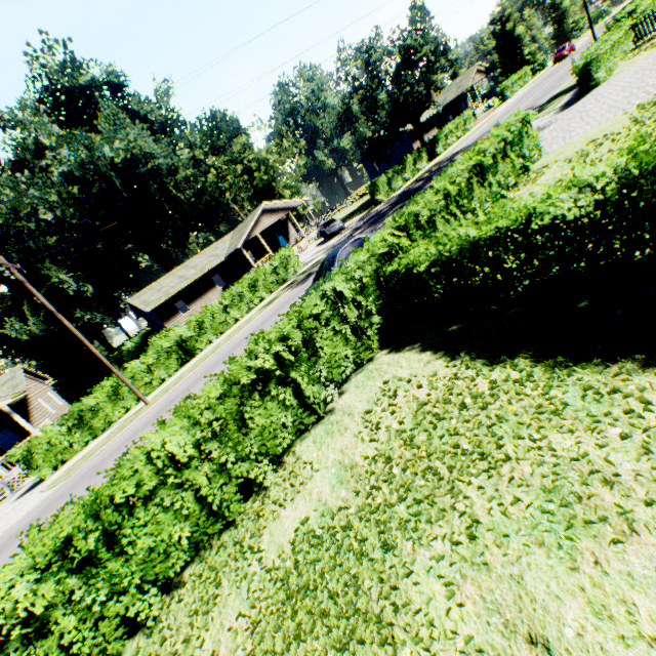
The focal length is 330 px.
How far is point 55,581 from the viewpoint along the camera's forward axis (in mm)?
4426

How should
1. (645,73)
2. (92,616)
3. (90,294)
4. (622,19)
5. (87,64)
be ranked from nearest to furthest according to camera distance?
1. (92,616)
2. (645,73)
3. (622,19)
4. (90,294)
5. (87,64)

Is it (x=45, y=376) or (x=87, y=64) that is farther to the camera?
(x=87, y=64)

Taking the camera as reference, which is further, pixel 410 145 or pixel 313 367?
pixel 410 145

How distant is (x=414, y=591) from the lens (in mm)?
3281

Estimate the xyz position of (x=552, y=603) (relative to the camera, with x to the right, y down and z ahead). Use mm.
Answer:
(1795, 2196, 2617)

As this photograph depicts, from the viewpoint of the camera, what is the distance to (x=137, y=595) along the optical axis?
190 inches

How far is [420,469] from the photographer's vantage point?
4.36 metres

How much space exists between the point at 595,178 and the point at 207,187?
56102 millimetres

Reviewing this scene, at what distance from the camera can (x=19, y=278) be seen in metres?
15.0

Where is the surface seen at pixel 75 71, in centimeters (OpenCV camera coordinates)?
(-3522, -3579, 4572)

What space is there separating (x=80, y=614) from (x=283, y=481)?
3.12m

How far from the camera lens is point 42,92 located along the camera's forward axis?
43406 millimetres

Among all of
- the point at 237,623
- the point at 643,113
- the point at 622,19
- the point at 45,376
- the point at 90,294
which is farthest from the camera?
the point at 90,294

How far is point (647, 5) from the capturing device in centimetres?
2280

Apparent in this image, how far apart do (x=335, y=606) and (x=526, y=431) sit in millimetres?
2951

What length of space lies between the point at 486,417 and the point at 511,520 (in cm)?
142

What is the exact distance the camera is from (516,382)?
15.3 feet

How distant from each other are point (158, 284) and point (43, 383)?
14.4 meters

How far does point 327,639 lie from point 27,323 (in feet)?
167

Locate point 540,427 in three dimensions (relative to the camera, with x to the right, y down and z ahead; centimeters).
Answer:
(252, 118, 389)

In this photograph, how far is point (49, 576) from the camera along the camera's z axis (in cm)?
434

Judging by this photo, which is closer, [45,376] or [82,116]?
[45,376]
